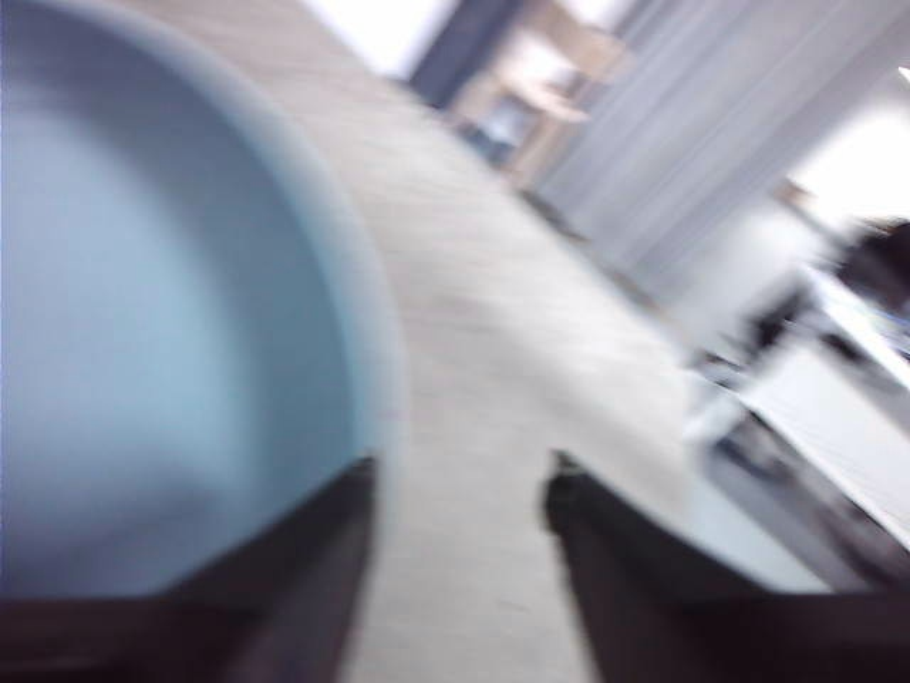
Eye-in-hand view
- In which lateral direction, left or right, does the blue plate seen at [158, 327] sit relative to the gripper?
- left
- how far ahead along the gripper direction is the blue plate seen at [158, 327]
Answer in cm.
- about 8 cm
